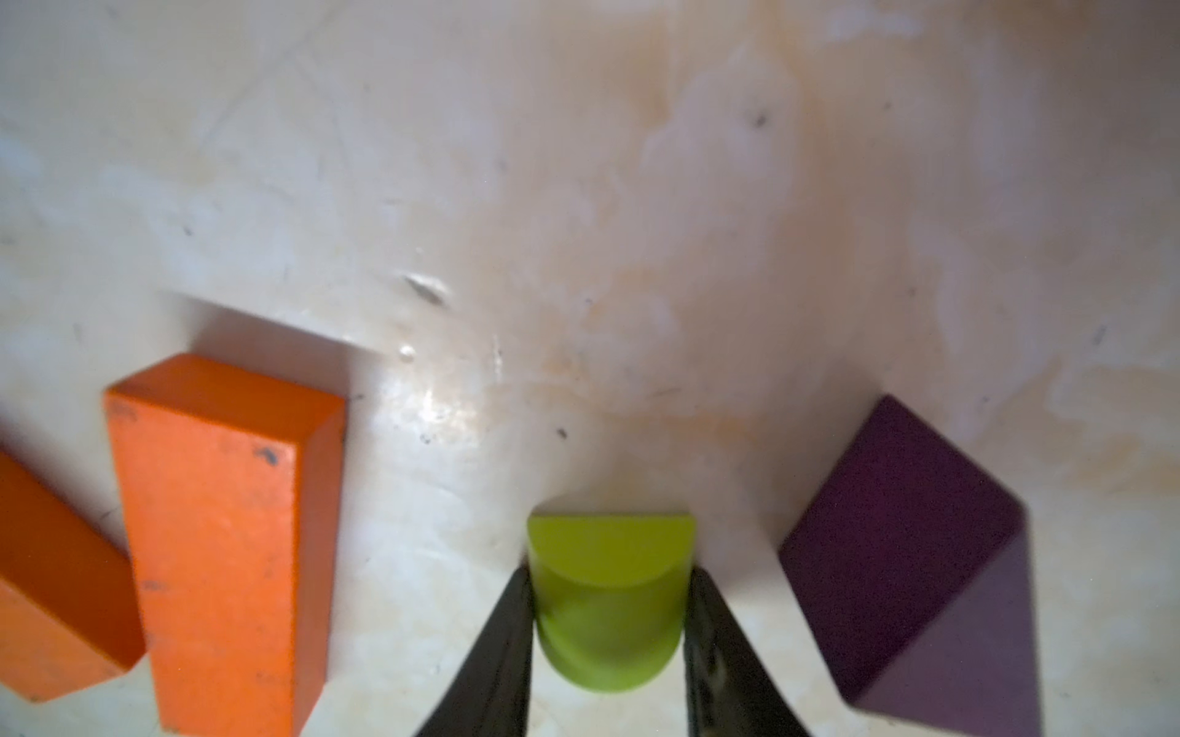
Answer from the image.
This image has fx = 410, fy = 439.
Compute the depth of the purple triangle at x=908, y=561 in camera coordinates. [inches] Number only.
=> 2.6
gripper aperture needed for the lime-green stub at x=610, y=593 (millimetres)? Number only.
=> 32
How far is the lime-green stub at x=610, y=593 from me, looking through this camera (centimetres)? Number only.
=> 8.0
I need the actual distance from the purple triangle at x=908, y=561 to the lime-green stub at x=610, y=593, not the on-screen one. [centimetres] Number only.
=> 5.1
